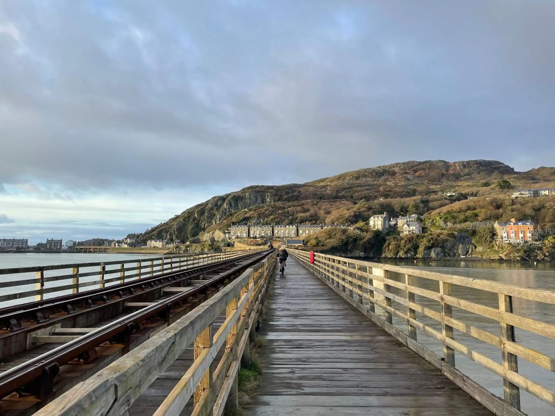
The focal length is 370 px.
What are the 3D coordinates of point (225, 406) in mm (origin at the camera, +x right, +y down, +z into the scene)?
(-457, 1729, 3217)

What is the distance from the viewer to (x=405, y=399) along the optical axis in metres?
3.81

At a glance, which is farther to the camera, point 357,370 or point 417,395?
point 357,370

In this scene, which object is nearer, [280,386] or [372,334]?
[280,386]

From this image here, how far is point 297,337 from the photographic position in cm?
653

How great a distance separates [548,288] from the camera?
37.9 meters

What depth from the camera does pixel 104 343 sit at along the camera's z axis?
157 inches

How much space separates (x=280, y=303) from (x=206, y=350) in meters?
8.35

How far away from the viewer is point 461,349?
13.5 feet

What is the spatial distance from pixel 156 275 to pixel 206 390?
41.6ft

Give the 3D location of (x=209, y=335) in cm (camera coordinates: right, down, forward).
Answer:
(-45, 83, 242)

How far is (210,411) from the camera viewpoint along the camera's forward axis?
2305 millimetres

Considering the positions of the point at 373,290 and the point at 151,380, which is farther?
the point at 373,290

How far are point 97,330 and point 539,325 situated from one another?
419 cm

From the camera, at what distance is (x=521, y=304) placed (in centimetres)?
2294

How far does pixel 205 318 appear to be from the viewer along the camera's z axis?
7.45 ft

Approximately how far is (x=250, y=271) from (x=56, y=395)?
287 centimetres

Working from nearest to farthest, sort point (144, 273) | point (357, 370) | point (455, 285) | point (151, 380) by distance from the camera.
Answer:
point (151, 380)
point (357, 370)
point (144, 273)
point (455, 285)

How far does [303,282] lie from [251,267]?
33.6 feet

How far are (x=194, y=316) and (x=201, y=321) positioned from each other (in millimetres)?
68

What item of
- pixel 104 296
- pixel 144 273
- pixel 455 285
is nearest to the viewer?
pixel 104 296

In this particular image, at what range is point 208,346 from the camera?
236cm

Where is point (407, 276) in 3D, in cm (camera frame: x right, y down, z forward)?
(199, 105, 565)
